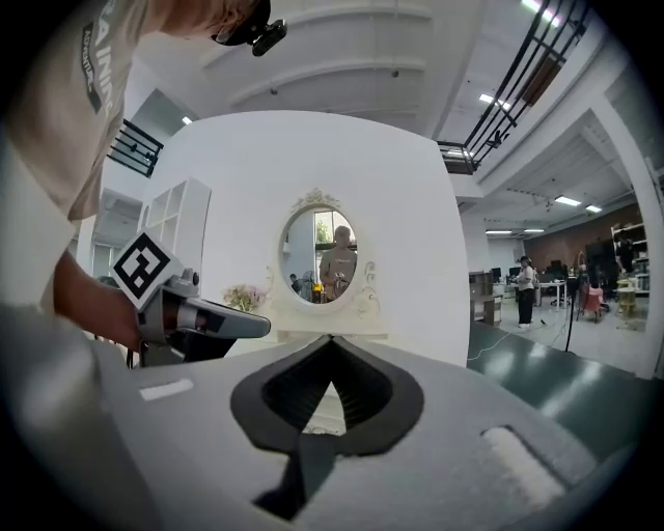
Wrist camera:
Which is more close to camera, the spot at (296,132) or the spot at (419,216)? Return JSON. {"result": "spot at (419,216)"}
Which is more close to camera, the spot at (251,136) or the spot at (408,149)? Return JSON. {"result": "spot at (408,149)"}
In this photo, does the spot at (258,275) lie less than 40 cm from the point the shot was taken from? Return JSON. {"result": false}
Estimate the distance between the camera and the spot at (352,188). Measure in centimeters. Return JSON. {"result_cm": 89.8}
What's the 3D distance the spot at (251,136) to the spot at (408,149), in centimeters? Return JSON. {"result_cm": 134.9}
